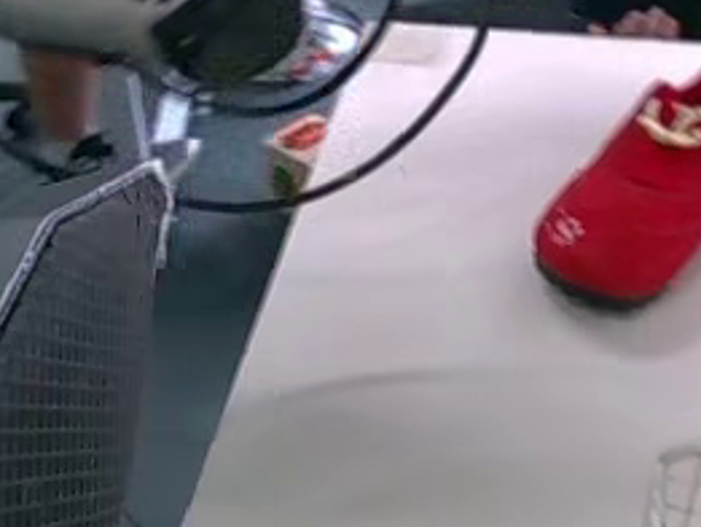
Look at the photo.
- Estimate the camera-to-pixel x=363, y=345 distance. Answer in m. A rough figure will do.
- about 0.47 m
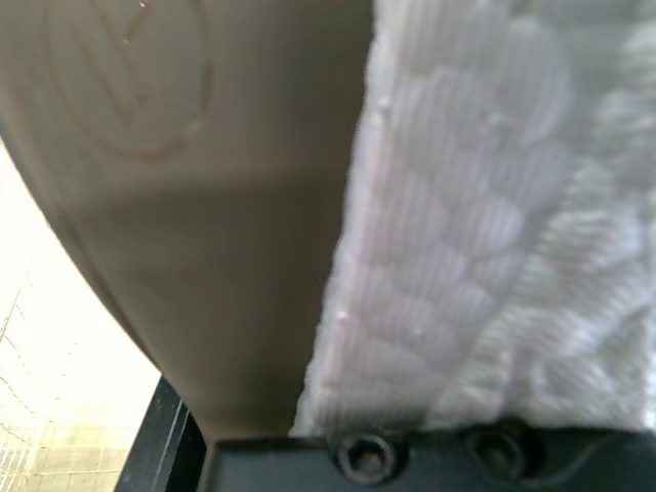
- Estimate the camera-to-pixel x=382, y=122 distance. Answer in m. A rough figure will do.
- about 0.05 m
